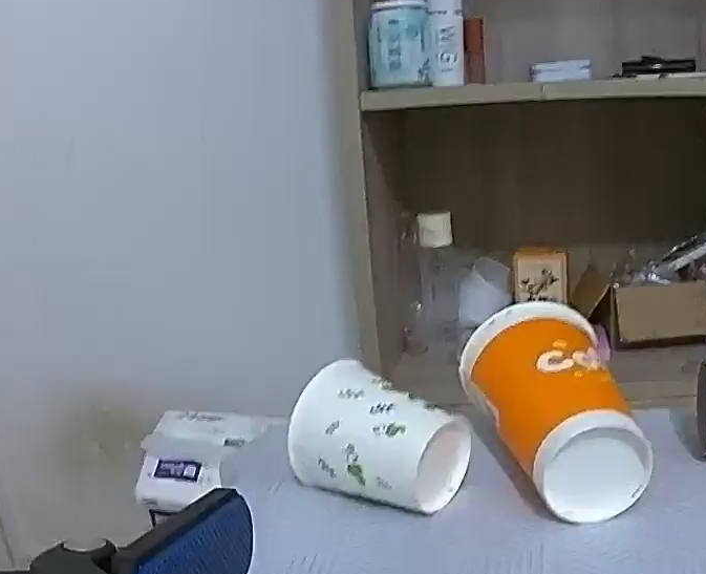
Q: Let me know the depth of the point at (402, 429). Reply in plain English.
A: Looking through the camera, the point at (402, 429) is about 15.5 inches away.
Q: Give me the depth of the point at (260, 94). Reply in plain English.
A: The point at (260, 94) lies at roughly 45.2 inches from the camera.
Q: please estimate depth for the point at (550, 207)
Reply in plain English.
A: Along the camera's viewing axis, the point at (550, 207) is 39.9 inches out.
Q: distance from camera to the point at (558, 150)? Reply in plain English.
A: Relative to the camera, the point at (558, 150) sits at a depth of 39.1 inches.
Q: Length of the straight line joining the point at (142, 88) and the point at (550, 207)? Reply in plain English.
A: Straight-line distance, the point at (142, 88) to the point at (550, 207): 25.9 inches.
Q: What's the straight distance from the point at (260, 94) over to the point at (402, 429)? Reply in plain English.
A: A string stretched from the point at (260, 94) to the point at (402, 429) would measure 33.5 inches.
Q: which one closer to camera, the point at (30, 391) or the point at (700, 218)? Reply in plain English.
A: Looking at the point at (30, 391) and the point at (700, 218), the camera sits closer to the point at (700, 218).
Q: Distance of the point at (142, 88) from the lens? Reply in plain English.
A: The point at (142, 88) lies at roughly 46.7 inches from the camera.
